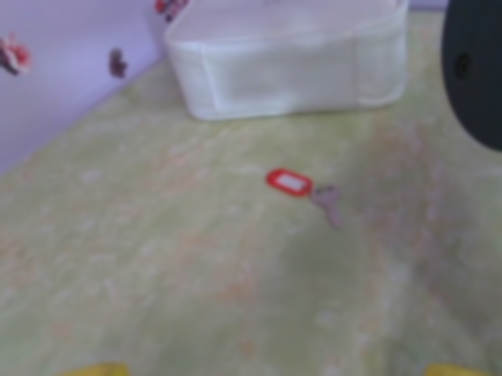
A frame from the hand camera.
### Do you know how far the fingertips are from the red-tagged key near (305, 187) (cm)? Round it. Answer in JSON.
{"result_cm": 31}

